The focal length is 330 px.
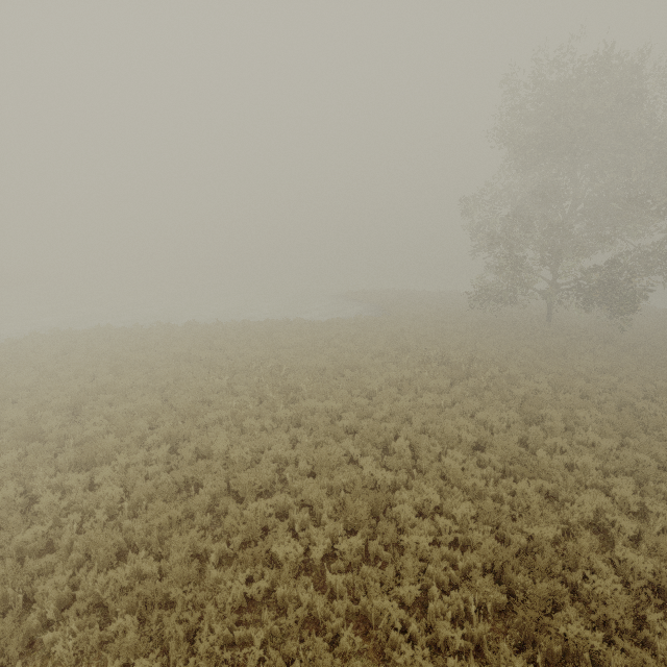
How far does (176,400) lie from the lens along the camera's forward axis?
1204 centimetres

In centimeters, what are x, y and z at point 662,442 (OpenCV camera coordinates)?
(1027, 340, 1041)

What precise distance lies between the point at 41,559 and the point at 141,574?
1838 mm

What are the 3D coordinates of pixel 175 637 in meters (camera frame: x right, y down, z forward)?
(-2.33, 4.48, 4.92)

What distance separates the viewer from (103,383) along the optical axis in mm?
13906

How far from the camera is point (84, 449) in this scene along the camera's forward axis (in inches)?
353

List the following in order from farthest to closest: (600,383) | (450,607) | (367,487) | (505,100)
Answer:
(505,100) > (600,383) > (367,487) > (450,607)

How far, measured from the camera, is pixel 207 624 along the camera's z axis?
17.0ft

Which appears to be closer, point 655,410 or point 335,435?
point 335,435

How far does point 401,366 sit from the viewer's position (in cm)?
1623

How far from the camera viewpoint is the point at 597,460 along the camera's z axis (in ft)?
30.5

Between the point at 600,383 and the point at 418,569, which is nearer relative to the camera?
the point at 418,569

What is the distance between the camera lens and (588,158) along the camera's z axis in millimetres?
22797

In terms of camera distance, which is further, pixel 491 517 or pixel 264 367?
pixel 264 367

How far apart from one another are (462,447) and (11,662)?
986 cm

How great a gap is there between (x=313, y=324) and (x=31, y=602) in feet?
67.1

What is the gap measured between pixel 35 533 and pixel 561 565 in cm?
1044

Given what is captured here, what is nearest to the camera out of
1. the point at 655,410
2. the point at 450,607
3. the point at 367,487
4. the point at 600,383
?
the point at 450,607

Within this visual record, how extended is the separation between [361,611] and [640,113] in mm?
27195

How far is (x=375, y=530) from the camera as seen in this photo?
7238 mm

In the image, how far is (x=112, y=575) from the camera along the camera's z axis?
5785mm

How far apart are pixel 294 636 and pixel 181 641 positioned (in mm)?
1682

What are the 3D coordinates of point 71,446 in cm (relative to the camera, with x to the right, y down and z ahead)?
(-760, 328, 966)
